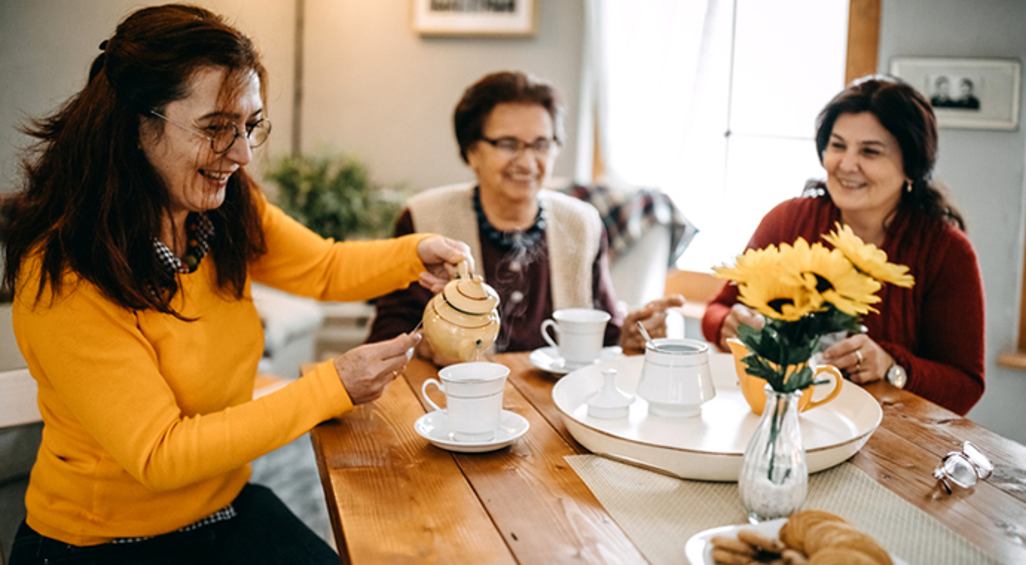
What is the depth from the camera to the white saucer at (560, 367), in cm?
159.5
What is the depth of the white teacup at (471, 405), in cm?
115.0
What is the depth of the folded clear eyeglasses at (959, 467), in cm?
105.3
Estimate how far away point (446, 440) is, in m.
1.185
